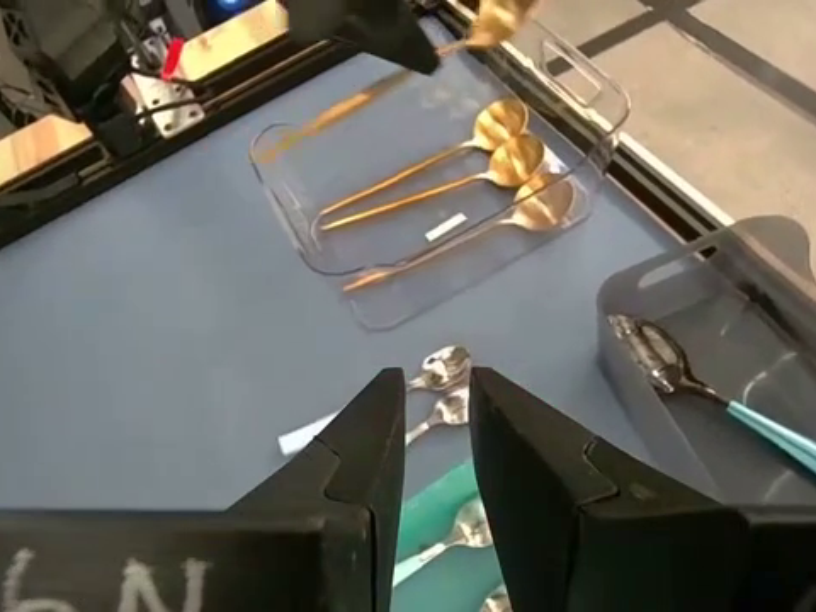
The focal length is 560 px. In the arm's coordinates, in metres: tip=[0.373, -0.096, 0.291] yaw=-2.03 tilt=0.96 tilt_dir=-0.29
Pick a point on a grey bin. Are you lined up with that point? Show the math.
Grey bin: at (774, 271)
Where the gripper would land if it went straight down: (518, 579)
Gap right in the picture ≈ 0.188 m
Gap up in the picture ≈ 0.170 m
Picture right, in the arm's axes = (cos(yaw), sin(yaw)) = (cos(-2.03), sin(-2.03)) = (-0.443, -0.896)
Picture up, in the arm's axes = (-sin(yaw), cos(yaw)) = (0.896, -0.443)
Move = gap right × picture right + gap up × picture up = 0.188 × (-0.443, -0.896) + 0.170 × (0.896, -0.443) = (0.069, -0.244) m
Goal = tip + move = (0.373, -0.096) + (0.069, -0.244) = (0.442, -0.340) m
Length of the move = √(0.069² + (-0.244)²) = 0.254 m
Lined up (within 0.02 m)? 0.254 ≥ 0.02, so no
